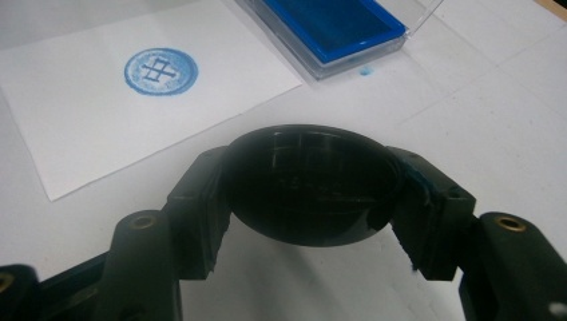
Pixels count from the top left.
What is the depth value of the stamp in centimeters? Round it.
The camera is 18cm from the stamp.
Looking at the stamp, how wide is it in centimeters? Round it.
4cm or so.
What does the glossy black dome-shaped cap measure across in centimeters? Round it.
Looks like 5cm.
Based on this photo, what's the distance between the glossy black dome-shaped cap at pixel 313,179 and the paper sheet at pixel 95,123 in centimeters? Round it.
Approximately 12cm.
